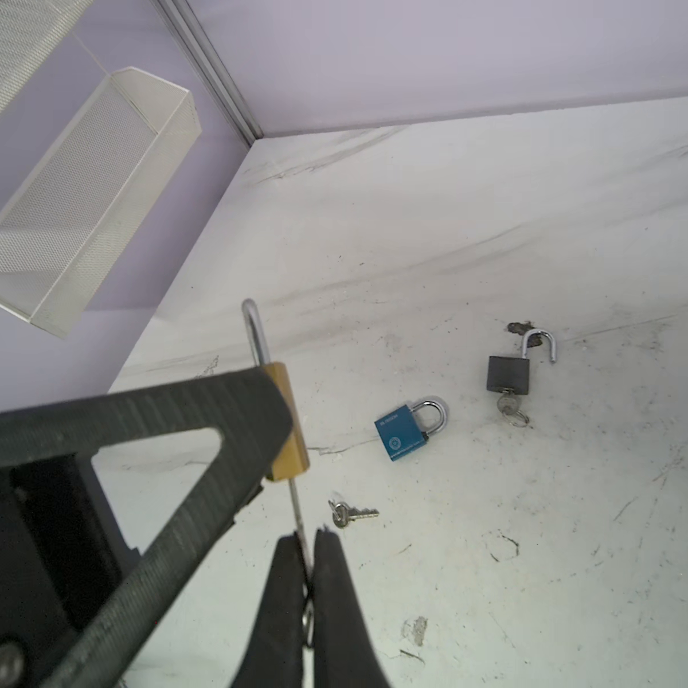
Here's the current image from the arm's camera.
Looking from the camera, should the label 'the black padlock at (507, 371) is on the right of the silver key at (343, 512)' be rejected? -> no
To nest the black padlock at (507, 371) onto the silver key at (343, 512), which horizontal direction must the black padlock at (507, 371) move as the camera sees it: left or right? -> left
